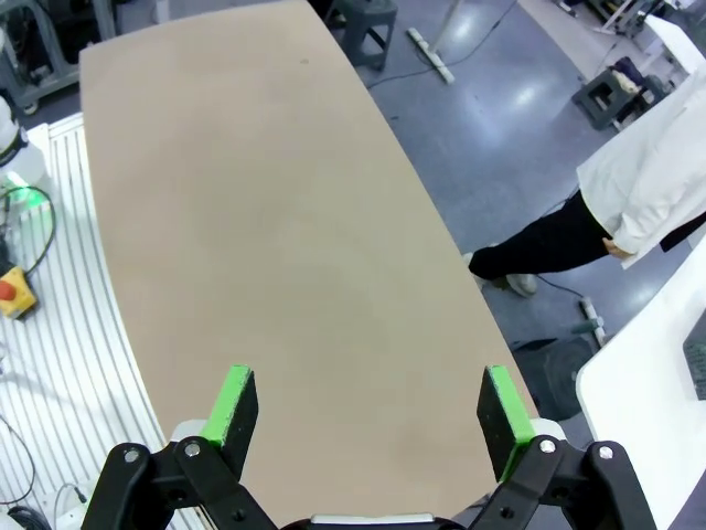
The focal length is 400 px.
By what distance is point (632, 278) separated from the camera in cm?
211.3

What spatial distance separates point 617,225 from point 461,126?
135.6 cm

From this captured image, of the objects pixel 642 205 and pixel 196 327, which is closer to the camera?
pixel 196 327

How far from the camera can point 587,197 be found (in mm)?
1024

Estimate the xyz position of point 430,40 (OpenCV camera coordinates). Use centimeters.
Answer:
(50.7, -156.5, 233.1)

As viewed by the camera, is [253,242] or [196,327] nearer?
[196,327]

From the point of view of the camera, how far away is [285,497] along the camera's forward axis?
1.746 feet

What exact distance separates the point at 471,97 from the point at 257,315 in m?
2.151

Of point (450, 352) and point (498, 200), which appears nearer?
point (450, 352)

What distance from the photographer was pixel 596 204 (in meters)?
0.995

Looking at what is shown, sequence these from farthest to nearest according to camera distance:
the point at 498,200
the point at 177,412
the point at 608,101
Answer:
the point at 608,101
the point at 498,200
the point at 177,412

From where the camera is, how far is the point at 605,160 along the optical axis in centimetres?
95.9

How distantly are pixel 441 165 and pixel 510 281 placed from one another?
0.680m

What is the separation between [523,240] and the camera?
4.407ft

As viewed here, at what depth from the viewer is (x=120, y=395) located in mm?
634

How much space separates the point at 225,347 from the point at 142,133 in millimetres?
440

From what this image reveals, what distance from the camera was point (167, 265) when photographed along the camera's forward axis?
1.964ft

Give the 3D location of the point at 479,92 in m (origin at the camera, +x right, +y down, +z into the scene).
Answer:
(0.782, -1.145, 2.258)

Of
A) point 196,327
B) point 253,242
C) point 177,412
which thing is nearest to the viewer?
point 177,412

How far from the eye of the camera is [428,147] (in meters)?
1.983

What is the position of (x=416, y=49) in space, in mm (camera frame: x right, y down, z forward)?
(391, -1430, 2248)

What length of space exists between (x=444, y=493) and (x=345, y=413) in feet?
0.728

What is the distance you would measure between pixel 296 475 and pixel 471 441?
303 mm
